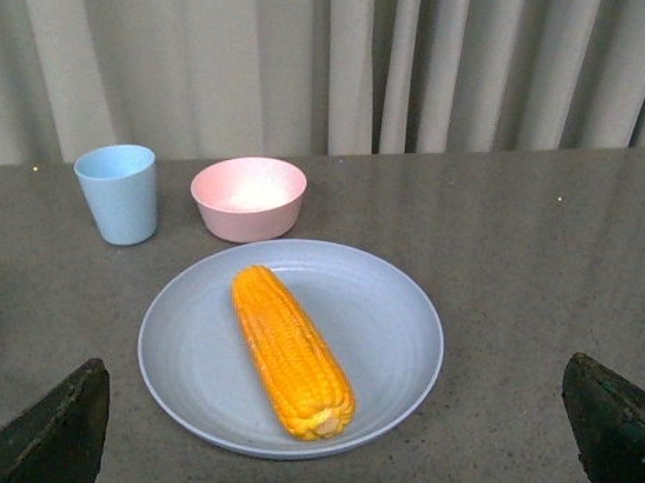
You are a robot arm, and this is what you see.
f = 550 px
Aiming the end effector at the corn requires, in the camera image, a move down.
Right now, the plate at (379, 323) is 35.3cm from the gripper tips.
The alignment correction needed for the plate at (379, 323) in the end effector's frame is 6.4cm to the right and 20.6cm down.
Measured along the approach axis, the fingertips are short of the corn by 18.3cm.
